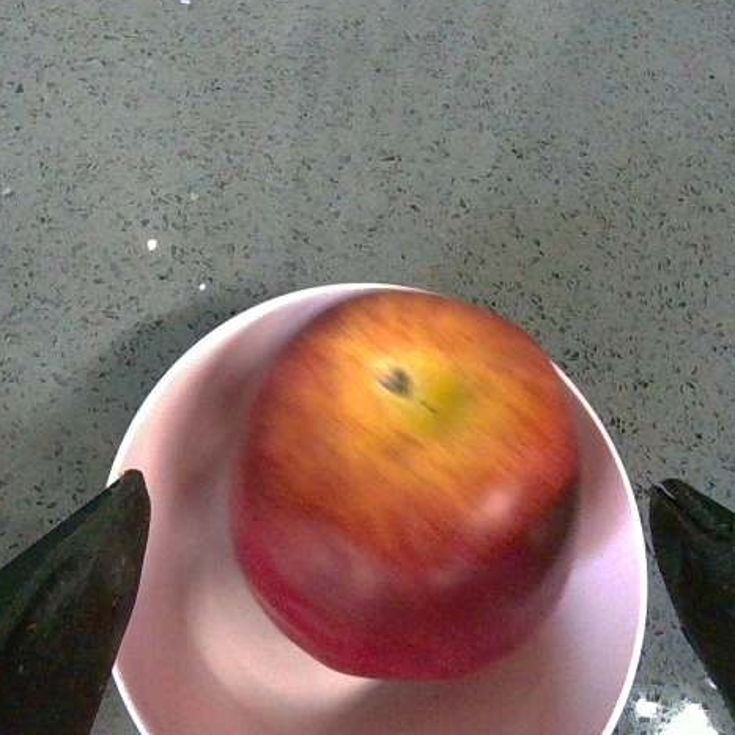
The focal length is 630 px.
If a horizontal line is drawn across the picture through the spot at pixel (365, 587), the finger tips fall above it.
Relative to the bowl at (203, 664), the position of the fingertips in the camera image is higher.
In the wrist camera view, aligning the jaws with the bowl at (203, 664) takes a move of 3.9 cm to the left and 5.8 cm down.
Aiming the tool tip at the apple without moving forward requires 0.2 cm to the right and 0.5 cm up.
